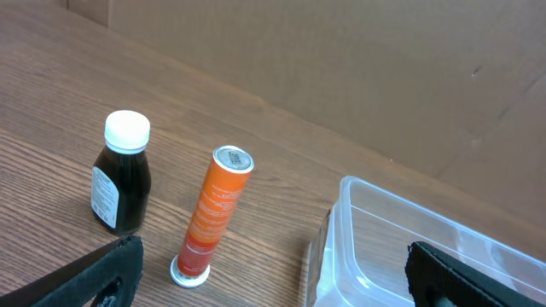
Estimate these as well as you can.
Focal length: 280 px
Query: What's the horizontal offset of the container at pixel (376,222) from the tool tip in this view?
Result: 0.109 meters to the right or so.
Query: Which way should I jog the tool to line it up with the bottle at pixel (122,179), left or right?
Result: Pretty sure it's left.
Query: How far must the end effector move forward until its tips are level with the container at pixel (376,222)?
Result: Approx. 0.163 meters.
Query: Would the gripper have to move left or right to meet the white cap at pixel (128,124)?
Result: Left for the white cap at pixel (128,124).
